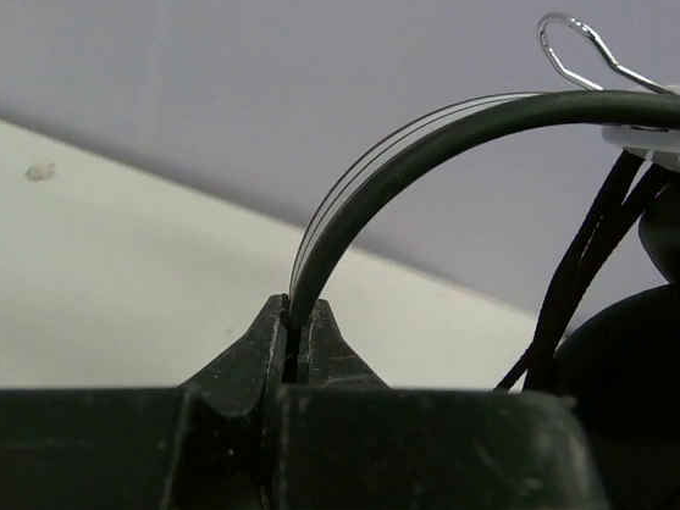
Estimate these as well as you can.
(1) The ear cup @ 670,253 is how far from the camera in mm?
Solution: ~162 millimetres
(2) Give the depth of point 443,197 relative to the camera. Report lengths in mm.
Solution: ~566 millimetres
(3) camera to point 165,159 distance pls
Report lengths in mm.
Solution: ~553 millimetres
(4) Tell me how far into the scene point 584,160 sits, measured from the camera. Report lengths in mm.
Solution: ~510 millimetres
